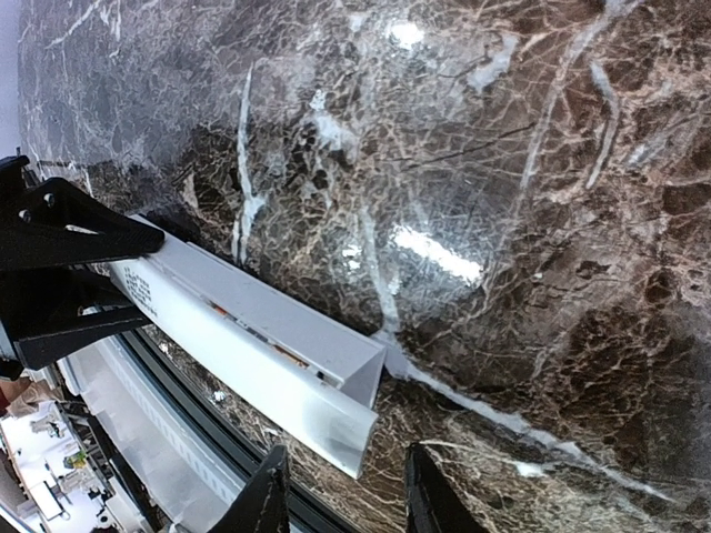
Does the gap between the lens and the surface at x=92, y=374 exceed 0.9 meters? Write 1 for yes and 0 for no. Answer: 0
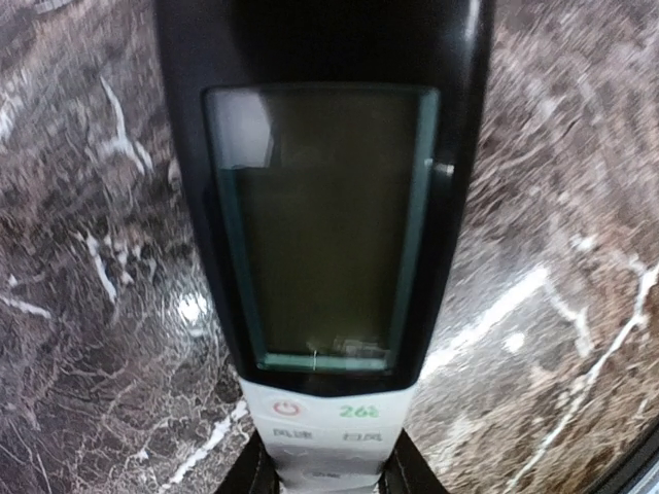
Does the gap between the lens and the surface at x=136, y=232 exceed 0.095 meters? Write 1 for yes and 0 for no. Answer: 1
